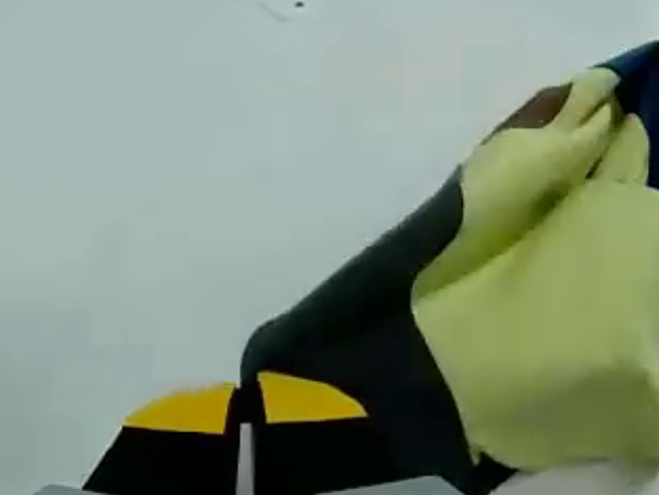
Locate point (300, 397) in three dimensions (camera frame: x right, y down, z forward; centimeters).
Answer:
(-0.6, 3.6, 10.3)

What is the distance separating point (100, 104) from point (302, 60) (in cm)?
16.9

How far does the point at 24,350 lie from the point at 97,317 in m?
0.046

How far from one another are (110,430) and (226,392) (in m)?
0.114

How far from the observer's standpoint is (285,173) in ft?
0.895

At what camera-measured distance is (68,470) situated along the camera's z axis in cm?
16.2

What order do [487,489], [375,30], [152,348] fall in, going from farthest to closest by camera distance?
[375,30]
[152,348]
[487,489]

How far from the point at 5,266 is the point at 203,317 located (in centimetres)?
12.8

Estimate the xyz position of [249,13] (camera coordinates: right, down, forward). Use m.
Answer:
(-0.071, -0.226, 0.386)

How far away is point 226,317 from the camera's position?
0.217 m

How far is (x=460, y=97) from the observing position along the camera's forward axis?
0.333 meters

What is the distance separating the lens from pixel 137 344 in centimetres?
20.3

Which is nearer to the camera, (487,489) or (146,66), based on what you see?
(487,489)

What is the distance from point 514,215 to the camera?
170 mm

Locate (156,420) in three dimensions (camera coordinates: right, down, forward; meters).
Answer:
(-0.036, 0.040, 0.089)

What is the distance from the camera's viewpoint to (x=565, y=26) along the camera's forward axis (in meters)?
0.441

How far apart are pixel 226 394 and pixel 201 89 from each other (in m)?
0.272

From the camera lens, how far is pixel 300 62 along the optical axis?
343 mm

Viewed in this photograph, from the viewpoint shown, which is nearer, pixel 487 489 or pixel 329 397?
pixel 329 397

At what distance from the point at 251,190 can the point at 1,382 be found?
182 millimetres

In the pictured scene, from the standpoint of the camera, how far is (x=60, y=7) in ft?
1.292

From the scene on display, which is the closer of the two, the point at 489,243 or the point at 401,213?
the point at 489,243

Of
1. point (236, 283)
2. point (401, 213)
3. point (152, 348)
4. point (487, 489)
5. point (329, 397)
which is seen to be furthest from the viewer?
point (401, 213)
